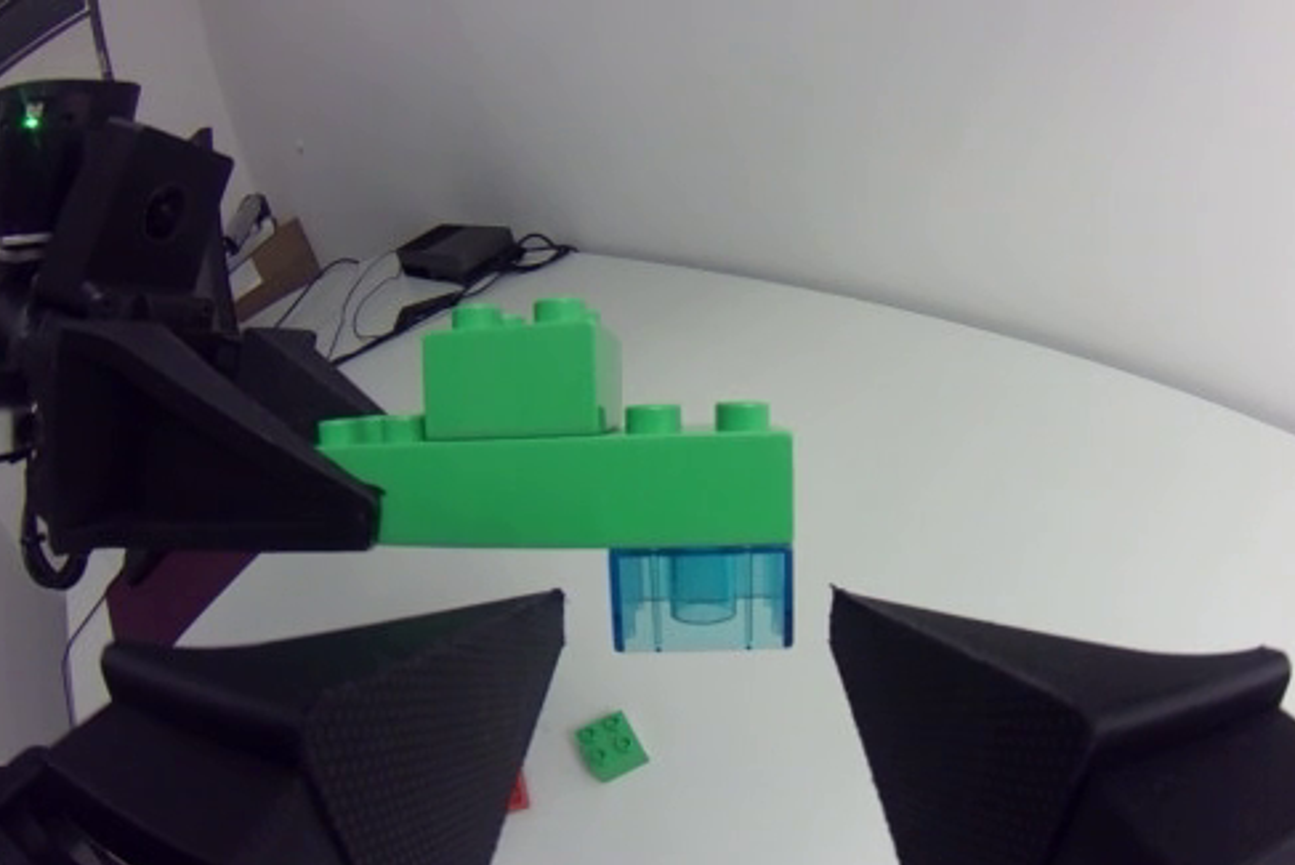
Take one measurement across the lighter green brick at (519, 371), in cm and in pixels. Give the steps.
True size ≈ 2.0 cm
Edges: (517, 316), (523, 438)
Size in the image = √((523 − 517)² + (438 − 316)²) = 122 px
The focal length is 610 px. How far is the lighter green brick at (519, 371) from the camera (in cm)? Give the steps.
Depth = focal length × true size / size in the image = 610 × 2.0 / 122 = 10.0 cm
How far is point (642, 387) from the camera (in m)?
0.60
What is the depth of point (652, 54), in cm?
60.7
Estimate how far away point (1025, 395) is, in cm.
50.4
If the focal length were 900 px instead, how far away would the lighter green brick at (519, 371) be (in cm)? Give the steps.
Depth = focal length × true size / size in the image = 900 × 2.0 / 122 = 14.8 cm
